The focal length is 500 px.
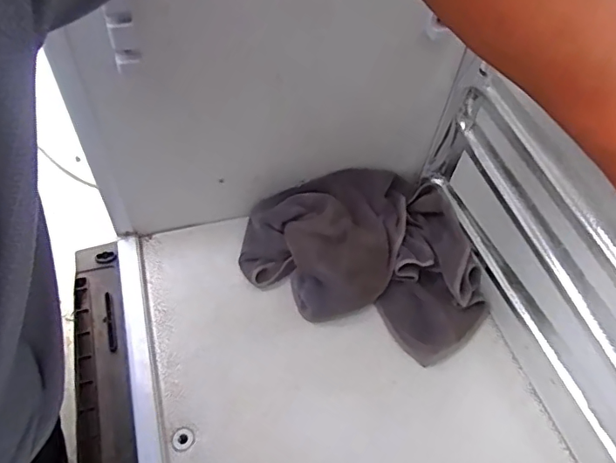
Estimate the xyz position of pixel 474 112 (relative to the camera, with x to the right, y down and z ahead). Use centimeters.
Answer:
(18.0, -12.9, 54.3)

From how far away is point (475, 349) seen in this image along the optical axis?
0.562 m

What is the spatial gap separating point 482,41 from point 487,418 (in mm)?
389

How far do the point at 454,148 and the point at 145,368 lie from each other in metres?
0.426

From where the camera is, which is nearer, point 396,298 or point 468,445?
point 468,445

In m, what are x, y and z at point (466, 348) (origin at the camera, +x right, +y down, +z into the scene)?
(0.178, 0.132, 0.563)

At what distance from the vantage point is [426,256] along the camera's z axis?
23.36 inches

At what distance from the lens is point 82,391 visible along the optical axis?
0.560 metres

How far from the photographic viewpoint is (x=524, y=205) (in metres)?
0.497

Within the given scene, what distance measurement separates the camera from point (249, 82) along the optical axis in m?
0.513

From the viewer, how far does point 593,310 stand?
1.414ft

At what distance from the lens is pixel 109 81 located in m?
0.458

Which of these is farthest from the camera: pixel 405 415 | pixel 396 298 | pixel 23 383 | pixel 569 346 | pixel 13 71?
pixel 396 298

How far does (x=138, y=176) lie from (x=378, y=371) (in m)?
0.341

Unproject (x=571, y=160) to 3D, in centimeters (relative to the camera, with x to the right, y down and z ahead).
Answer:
(22.4, -6.1, 42.7)

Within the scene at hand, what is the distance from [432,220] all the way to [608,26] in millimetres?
403

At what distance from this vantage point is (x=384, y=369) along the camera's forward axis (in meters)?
0.548

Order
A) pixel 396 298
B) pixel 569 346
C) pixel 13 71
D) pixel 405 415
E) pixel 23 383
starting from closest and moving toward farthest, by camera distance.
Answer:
pixel 13 71, pixel 23 383, pixel 569 346, pixel 405 415, pixel 396 298

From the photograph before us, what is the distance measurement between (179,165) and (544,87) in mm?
397

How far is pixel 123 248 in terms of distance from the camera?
0.610 meters

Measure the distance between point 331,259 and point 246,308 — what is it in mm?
115

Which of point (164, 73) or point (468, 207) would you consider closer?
point (164, 73)

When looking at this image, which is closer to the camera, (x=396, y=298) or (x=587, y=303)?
(x=587, y=303)
